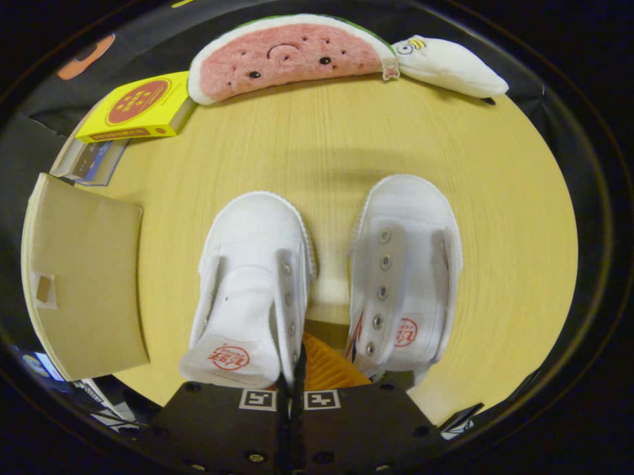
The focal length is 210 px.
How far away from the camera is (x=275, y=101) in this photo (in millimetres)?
231

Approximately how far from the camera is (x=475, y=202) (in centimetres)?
17.3

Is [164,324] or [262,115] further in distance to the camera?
[262,115]

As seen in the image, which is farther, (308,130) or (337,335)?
(308,130)

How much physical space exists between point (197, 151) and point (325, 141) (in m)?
0.166

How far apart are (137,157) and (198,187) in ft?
0.690

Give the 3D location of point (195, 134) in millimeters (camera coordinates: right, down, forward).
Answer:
(-171, -175, 235)

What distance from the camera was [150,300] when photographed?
18.6 cm

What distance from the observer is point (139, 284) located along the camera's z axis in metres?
0.192

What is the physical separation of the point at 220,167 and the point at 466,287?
0.294 metres

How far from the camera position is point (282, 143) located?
211 mm

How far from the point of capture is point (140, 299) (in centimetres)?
18.7

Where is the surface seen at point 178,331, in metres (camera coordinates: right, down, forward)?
(-0.149, 0.120, 0.175)

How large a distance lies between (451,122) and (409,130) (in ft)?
0.275

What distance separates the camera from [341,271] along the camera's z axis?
17.4 centimetres

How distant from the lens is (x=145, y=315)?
0.598 ft
